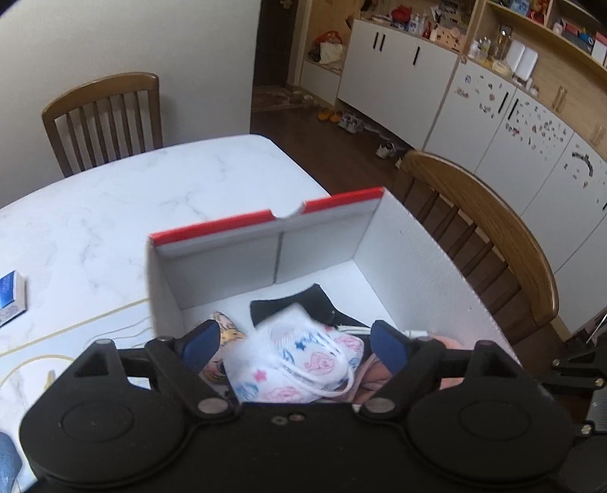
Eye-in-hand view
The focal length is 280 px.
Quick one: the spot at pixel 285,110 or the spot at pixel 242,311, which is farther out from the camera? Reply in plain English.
The spot at pixel 285,110 lies farther out.
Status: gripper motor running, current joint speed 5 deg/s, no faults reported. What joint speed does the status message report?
5 deg/s
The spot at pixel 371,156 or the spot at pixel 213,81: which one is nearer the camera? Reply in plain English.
The closer one is the spot at pixel 213,81.
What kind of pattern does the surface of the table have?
Grey marble-like veining
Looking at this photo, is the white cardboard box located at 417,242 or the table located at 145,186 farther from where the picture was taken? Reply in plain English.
The table, it's more distant.
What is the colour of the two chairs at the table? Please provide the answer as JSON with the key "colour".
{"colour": "brown"}
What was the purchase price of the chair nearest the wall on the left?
The photo cannot show that.
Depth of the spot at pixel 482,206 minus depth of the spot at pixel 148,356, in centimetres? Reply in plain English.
That's about 38.6 centimeters.
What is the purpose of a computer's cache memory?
Cache memory stores frequently used data close to the processor so that it can be accessed more quickly.
